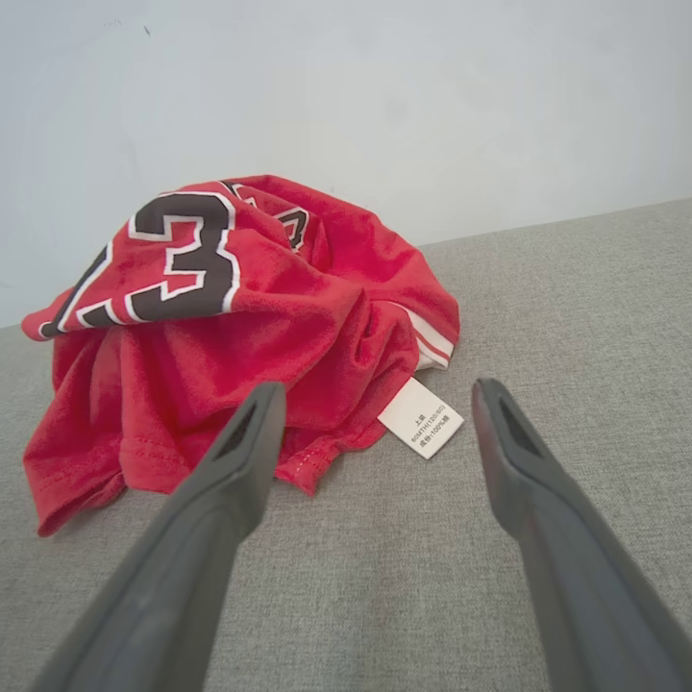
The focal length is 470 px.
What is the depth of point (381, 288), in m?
0.245
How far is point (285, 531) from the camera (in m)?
0.203
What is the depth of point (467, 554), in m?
0.177
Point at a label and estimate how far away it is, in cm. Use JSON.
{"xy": [422, 417], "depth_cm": 22.2}
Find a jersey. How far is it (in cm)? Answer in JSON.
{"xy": [231, 318], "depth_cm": 19.0}
